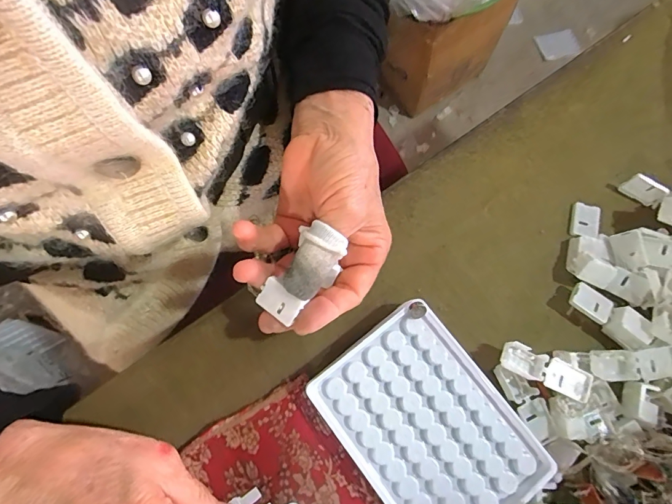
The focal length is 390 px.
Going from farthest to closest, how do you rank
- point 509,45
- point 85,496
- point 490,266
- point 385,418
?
point 509,45 → point 490,266 → point 385,418 → point 85,496

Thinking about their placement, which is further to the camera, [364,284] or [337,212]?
[364,284]

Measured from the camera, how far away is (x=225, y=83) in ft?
0.723

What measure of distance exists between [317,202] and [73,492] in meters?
0.187

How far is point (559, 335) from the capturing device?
0.283 meters

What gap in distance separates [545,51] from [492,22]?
45.6 centimetres

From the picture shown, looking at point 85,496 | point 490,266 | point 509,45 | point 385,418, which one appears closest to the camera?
point 85,496

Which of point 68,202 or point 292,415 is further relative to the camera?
point 292,415

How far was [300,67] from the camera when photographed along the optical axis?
268 mm

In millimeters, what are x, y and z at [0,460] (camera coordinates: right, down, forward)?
(-164, 102, 191)

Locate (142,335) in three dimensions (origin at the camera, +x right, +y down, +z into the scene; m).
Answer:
(-0.172, 0.074, 0.346)

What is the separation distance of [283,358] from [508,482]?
6.22 inches

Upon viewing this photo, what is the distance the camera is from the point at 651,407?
0.852 ft

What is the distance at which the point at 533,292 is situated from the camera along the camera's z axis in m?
0.292

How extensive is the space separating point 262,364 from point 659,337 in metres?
0.270

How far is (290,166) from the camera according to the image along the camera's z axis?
0.248m

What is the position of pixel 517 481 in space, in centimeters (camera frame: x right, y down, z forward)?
(10.9, 13.8, 23.4)

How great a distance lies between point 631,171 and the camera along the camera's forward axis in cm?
32.2

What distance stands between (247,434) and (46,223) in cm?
16.8

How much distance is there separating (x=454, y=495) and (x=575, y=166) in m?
0.264

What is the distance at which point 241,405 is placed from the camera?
261 mm

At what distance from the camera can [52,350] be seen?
0.632 m
